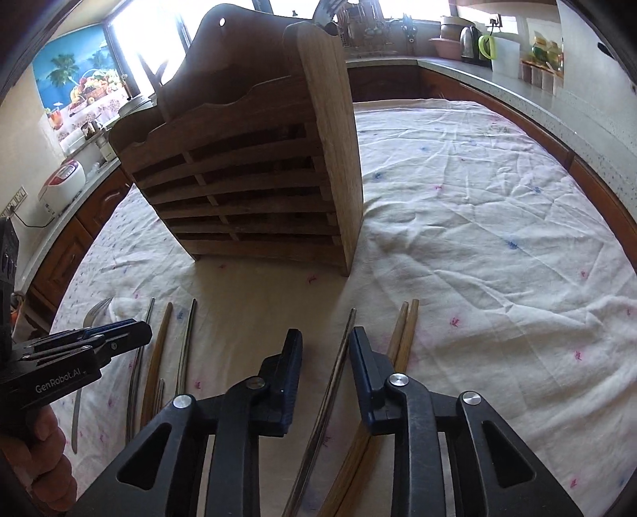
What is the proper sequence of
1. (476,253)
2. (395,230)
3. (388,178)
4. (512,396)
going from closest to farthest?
(512,396) < (476,253) < (395,230) < (388,178)

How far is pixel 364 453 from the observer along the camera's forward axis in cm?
8.9

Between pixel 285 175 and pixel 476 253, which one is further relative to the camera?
pixel 476 253

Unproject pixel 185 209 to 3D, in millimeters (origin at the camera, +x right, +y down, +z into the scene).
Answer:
(-92, -42, 141)

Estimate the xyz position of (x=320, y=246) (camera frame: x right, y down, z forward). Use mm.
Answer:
(-2, -15, 137)

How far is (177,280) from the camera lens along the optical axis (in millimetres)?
185

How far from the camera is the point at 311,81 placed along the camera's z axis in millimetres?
68

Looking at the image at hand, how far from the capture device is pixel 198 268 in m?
0.188

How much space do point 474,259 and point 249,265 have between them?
158 millimetres

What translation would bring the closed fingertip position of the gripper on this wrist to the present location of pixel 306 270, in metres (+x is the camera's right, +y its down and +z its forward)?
(-0.013, -0.038, 0.034)

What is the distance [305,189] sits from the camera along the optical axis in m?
0.110

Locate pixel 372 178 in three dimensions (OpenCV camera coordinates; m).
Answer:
(0.045, -0.088, 0.212)

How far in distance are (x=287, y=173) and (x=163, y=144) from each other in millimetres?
75

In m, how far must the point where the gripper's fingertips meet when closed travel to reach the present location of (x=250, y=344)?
0.046

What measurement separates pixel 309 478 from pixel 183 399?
7.2 centimetres

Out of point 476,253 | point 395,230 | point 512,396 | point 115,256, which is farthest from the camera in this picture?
point 115,256

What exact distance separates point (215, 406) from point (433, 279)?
130mm

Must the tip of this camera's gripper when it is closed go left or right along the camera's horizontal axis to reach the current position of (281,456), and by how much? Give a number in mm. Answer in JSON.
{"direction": "left", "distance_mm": 22}

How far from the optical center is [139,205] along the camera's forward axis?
0.332m

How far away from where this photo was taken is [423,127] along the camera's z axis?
274 millimetres

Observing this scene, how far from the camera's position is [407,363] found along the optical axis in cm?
11.2

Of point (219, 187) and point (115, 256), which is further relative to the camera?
point (115, 256)

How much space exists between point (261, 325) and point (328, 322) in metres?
0.041

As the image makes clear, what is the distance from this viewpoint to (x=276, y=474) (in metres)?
0.088

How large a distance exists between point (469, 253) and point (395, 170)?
4.51 inches

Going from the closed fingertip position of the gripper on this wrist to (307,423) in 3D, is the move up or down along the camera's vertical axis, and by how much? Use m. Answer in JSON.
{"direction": "down", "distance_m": 0.037}
